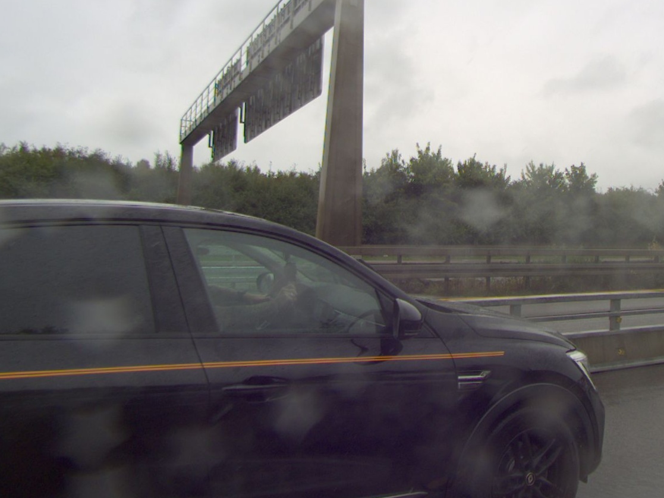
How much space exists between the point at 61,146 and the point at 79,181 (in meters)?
7.23

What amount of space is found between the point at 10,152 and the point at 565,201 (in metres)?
41.6

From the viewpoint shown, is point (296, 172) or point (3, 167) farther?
point (296, 172)

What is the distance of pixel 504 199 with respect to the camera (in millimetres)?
47481

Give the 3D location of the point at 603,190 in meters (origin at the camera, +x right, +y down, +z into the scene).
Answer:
(27.75, -5.72, 56.71)

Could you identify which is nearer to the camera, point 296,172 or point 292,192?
point 292,192

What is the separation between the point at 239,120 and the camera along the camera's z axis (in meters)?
26.4

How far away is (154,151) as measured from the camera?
38.6m

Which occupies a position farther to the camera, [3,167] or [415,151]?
[415,151]

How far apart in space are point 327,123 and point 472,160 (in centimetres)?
3439

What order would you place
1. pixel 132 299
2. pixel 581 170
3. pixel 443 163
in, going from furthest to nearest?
pixel 581 170
pixel 443 163
pixel 132 299

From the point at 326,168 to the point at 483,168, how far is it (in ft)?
109

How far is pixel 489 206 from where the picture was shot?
44814mm

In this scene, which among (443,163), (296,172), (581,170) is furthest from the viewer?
(581,170)

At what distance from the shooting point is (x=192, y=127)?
3200 centimetres

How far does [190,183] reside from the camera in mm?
37363

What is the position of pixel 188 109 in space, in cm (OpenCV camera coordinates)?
(-767, -731, 3277)

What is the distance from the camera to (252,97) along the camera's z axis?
24.3 m

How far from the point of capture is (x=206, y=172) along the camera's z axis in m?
37.7

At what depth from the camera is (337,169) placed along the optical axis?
14.3m

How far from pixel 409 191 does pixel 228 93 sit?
22097mm

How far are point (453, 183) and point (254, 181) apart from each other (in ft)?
50.9

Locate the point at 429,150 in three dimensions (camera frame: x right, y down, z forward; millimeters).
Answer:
(7718, -7508, 45585)
